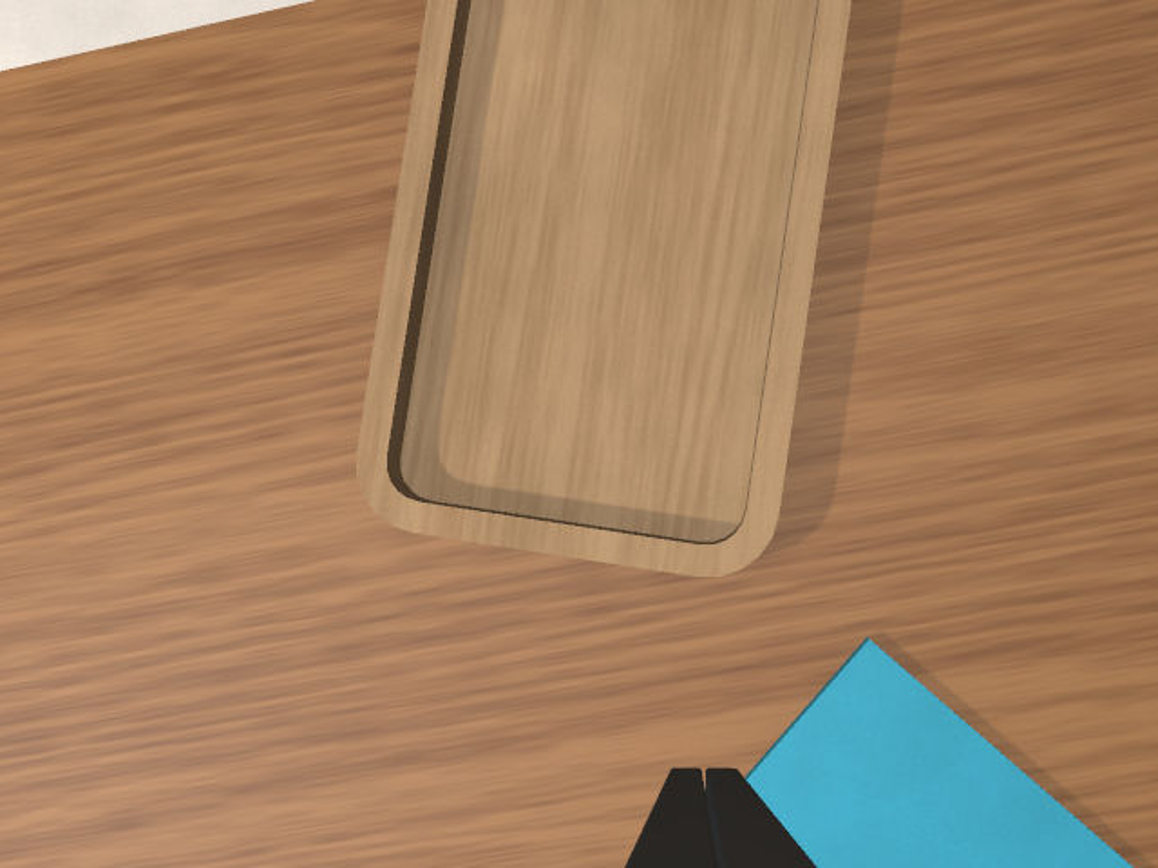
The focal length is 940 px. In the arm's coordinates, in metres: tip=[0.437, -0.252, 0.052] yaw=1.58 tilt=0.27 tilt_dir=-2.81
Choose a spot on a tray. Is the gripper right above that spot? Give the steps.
Tray: pixel (603, 275)
Where the gripper would land: (706, 630)
Offset right in the image ~ -0.027 m
Offset up in the image ~ 0.088 m
Image right, in the arm's axes = (cos(yaw), sin(yaw)) = (cos(1.58), sin(1.58)) = (-0.009, 1.000)
Image up, in the arm's axes = (-sin(yaw), cos(yaw)) = (-1.000, -0.009)
Move = offset right * image right + offset up * image up = -0.027 * (-0.009, 1.000) + 0.088 * (-1.000, -0.009) = (-0.088, -0.028) m
Goal = tip + move = (0.437, -0.252) + (-0.088, -0.028) = (0.349, -0.280) m
Length of the move = sqrt((-0.088)**2 + (-0.028)**2) = 0.092 m
Lined up (within 0.02 m)? 0.092 >= 0.02, so no
